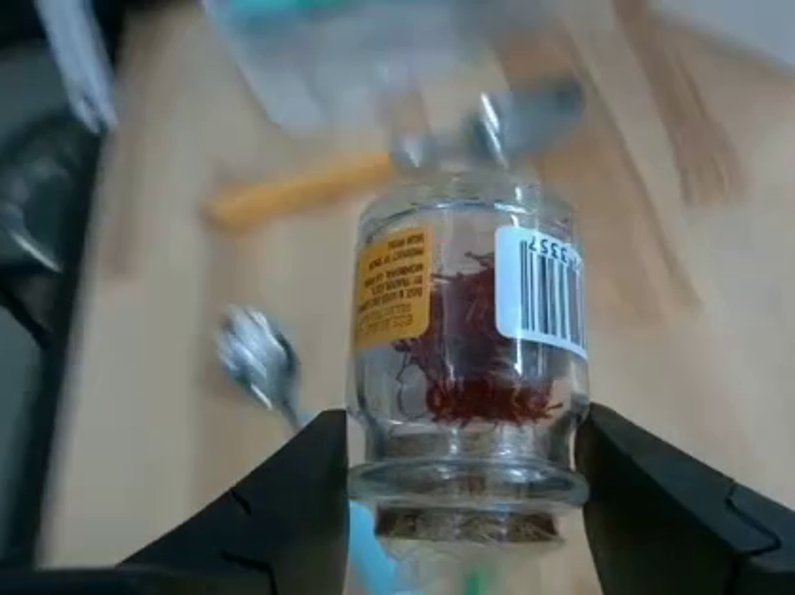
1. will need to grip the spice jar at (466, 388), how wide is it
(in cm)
approx. 4 cm
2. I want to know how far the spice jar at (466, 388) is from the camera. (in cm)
approx. 9 cm
